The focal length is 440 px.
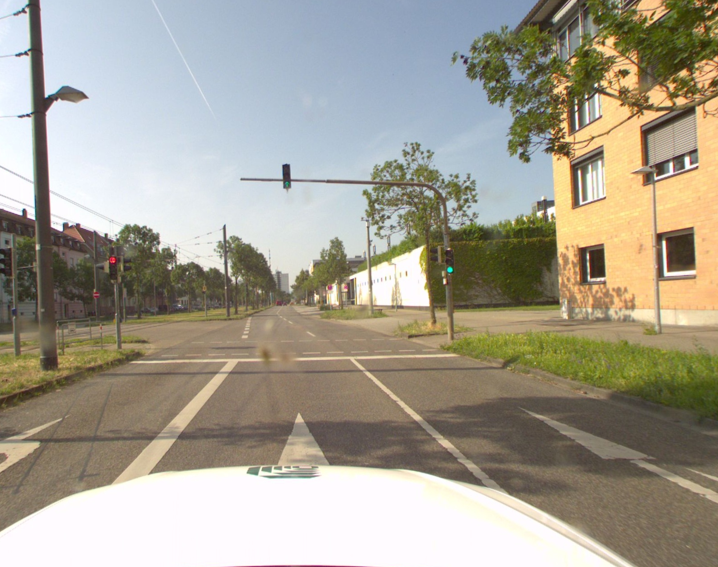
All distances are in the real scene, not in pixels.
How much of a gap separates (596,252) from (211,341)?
658 inches

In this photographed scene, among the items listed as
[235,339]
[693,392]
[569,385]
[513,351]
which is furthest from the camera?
[235,339]

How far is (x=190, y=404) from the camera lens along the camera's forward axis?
6.23 metres

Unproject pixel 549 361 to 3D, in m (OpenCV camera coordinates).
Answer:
(3.58, 1.51, 9.38)

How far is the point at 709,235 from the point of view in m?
15.2

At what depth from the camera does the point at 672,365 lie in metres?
7.96

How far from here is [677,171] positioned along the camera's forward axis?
16.7 m

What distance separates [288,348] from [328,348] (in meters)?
1.32

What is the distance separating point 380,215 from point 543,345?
34.3 feet

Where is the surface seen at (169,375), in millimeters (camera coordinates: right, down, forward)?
(-4076, 1947, 8759)

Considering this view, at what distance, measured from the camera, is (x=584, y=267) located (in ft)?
68.3

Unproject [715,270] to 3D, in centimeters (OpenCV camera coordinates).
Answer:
(1011, -32, 1506)

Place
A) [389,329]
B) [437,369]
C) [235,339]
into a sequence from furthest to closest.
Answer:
[389,329] → [235,339] → [437,369]

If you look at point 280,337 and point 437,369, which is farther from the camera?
point 280,337

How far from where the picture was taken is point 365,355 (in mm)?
12385

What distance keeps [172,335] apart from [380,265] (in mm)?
41080

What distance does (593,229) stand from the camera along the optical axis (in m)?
20.0

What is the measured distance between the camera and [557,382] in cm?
831

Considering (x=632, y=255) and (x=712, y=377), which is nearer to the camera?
(x=712, y=377)

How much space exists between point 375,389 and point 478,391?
1.62 meters

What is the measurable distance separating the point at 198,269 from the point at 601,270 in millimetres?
62901

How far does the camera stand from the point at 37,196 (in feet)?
28.0

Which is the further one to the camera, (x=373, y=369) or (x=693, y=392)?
(x=373, y=369)
